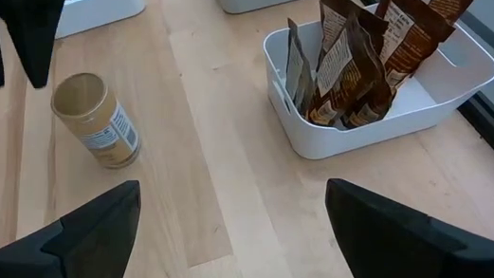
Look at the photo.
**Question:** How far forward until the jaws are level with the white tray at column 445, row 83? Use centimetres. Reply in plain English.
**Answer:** 24.3 cm more.

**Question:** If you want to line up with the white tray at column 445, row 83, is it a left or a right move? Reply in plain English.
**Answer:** Going by the photo, right.

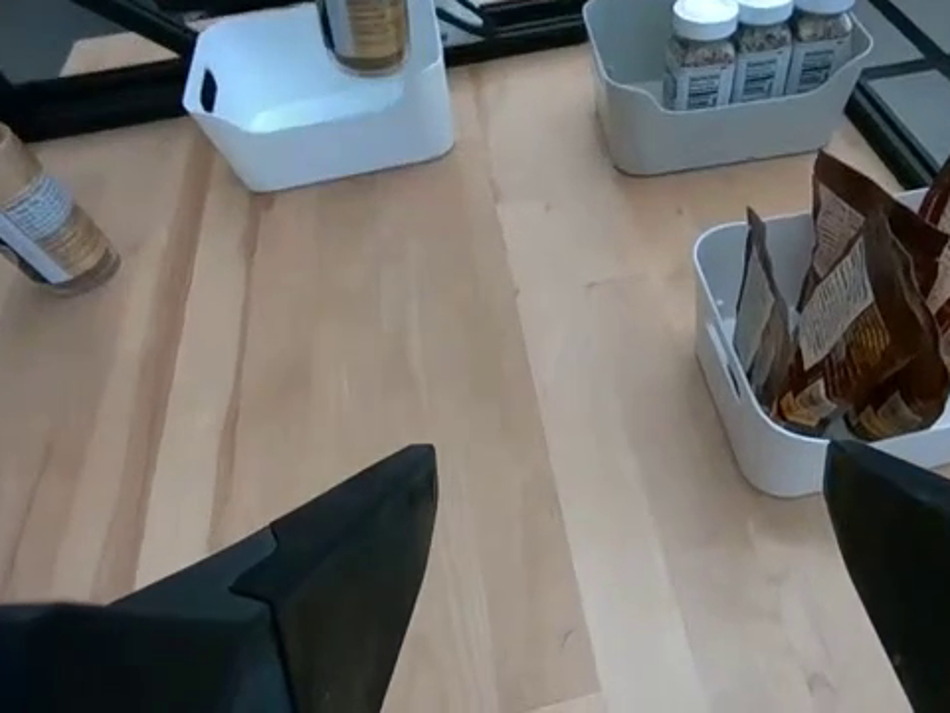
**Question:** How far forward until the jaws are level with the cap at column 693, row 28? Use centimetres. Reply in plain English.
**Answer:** 39.2 cm more.

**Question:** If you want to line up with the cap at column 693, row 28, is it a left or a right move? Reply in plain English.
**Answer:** Going by the photo, right.

